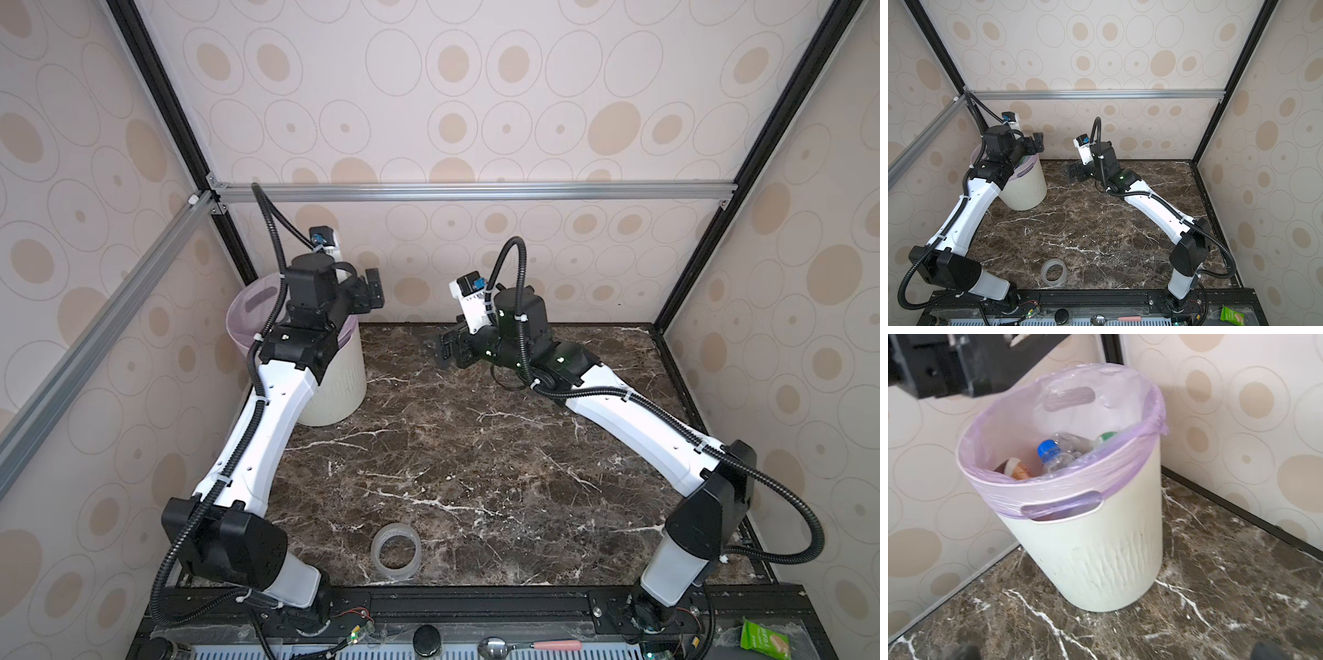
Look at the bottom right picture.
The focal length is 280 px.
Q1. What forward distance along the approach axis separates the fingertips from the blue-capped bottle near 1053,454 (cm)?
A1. The remaining forward travel before the fingers are even with the blue-capped bottle near 1053,454 is 31.5 centimetres.

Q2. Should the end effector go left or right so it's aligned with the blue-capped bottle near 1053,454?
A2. In this image, the blue-capped bottle near 1053,454 sits on the gripper's left.

